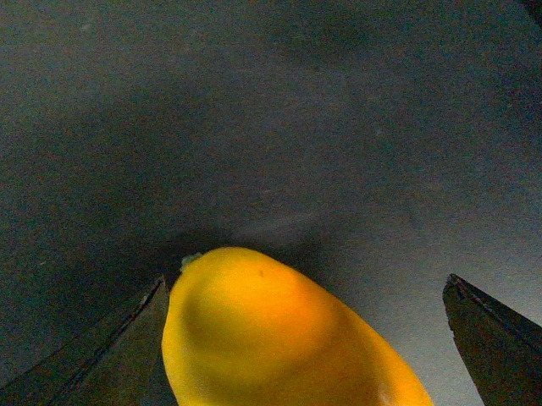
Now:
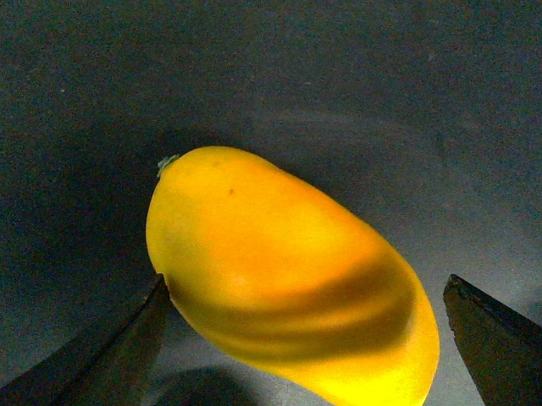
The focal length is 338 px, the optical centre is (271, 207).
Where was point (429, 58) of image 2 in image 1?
[378, 136]
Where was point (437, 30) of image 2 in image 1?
[378, 108]
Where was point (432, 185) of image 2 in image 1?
[411, 253]
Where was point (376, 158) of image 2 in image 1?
[350, 242]
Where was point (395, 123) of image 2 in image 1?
[360, 205]
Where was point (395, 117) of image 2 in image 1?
[358, 199]
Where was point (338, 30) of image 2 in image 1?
[286, 135]
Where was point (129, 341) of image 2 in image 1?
on the gripper
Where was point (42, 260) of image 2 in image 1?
out of view
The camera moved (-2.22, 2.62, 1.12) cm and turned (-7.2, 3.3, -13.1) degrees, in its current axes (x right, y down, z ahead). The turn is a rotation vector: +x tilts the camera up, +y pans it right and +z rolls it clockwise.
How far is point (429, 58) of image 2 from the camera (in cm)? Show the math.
Same point in image 1: (378, 136)
Lens distortion: small
Without the rotation = (378, 136) rotated by (7.2, -3.3, 13.1) degrees = (378, 117)
Shift in y = 117 - 58 = 59 px
Pixels from centre = 117 - 207 = -90 px
Depth = (focal length * move down - pixels from centre * move ahead) / shift = (338 * 2.62 - (-90) * 1.12) / 59 = (885.56 - (-100.8)) / 59 = 986.36 / 59 = 16.7 cm
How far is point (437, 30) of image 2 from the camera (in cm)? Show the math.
Same point in image 1: (378, 108)
Lens distortion: small
Without the rotation = (378, 108) rotated by (7.2, -3.3, 13.1) degrees = (386, 88)
Shift in y = 88 - 30 = 58 px
Pixels from centre = 88 - 207 = -119 px
Depth = (focal length * move down - pixels from centre * move ahead) / shift = (338 * 2.62 - (-119) * 1.12) / 58 = (885.56 - (-133.28)) / 58 = 1018.84 / 58 = 17.6 cm
